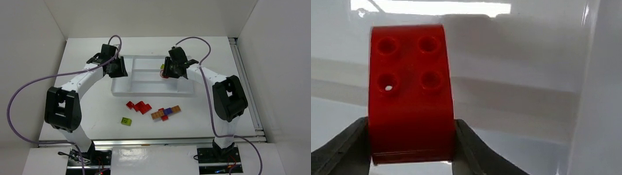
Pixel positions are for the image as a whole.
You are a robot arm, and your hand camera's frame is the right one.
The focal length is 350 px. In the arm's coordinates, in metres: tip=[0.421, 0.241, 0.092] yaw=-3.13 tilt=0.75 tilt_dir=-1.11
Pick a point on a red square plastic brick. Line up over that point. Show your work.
Red square plastic brick: at (409, 106)
Spot straight below the gripper: (410, 126)
Error right in the picture ≈ 0.004 m
Error up in the picture ≈ 0.012 m
Picture right, in the arm's axes = (cos(yaw), sin(yaw)) = (cos(-3.13), sin(-3.13)) = (-1.000, -0.012)
Picture up, in the arm's axes = (-sin(yaw), cos(yaw)) = (0.012, -1.000)
Move = error right × picture right + error up × picture up = 0.004 × (-1.000, -0.012) + 0.012 × (0.012, -1.000) = (-0.004, -0.012) m
New position = tip + move = (0.421, 0.241) + (-0.004, -0.012) = (0.417, 0.229) m
Distance to move = √((-0.004)² + (-0.012)²) = 0.013 m
Lined up already (within 0.02 m)? 0.013 < 0.02, so yes
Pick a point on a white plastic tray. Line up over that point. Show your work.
White plastic tray: at (311, 5)
Spot straight below the gripper: (410, 126)
Error right in the picture ≈ -0.100 m
Error up in the picture ≈ 0.051 m
Picture right, in the arm's axes = (cos(yaw), sin(yaw)) = (cos(-3.13), sin(-3.13)) = (-1.000, -0.012)
Picture up, in the arm's axes = (-sin(yaw), cos(yaw)) = (0.012, -1.000)
Move = error right × picture right + error up × picture up = -0.100 × (-1.000, -0.012) + 0.051 × (0.012, -1.000) = (0.101, -0.050) m
New position = tip + move = (0.421, 0.241) + (0.101, -0.050) = (0.522, 0.191) m
Distance to move = √(0.101² + (-0.050)²) = 0.113 m
Lined up already (within 0.02 m)? 0.113 ≥ 0.02, so no
